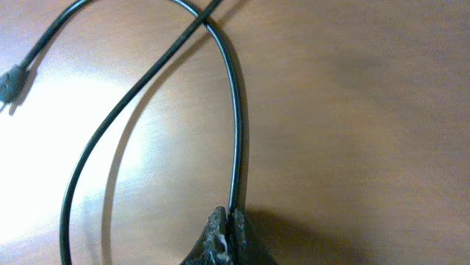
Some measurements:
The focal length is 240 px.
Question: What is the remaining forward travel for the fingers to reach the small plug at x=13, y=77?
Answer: Roughly 0.065 meters

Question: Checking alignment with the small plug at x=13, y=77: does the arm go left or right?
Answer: Left

